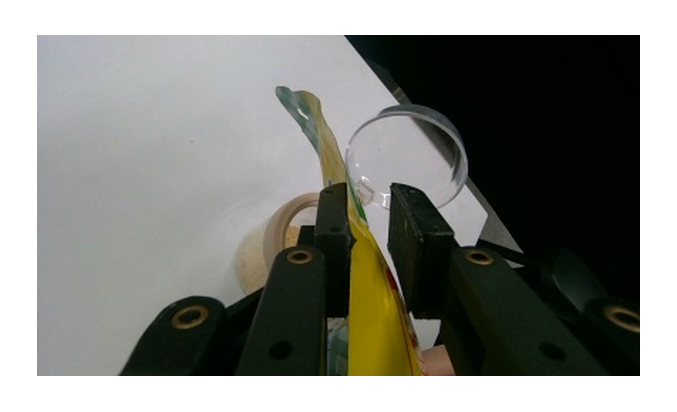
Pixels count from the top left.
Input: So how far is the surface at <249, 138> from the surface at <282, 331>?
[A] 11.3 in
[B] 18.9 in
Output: A
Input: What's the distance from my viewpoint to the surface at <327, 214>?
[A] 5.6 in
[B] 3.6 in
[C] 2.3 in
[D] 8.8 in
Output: B
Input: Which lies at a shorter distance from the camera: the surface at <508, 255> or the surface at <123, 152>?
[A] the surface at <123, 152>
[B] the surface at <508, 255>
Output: A
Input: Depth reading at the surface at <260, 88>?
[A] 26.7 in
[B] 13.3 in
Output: B
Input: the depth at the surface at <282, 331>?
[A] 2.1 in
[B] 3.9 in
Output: A
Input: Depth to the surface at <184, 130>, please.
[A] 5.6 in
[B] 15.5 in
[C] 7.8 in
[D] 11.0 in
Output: D
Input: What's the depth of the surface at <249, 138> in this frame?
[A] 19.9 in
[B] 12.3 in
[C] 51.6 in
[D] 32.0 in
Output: B
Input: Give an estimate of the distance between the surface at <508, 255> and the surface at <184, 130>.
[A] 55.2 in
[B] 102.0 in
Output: A
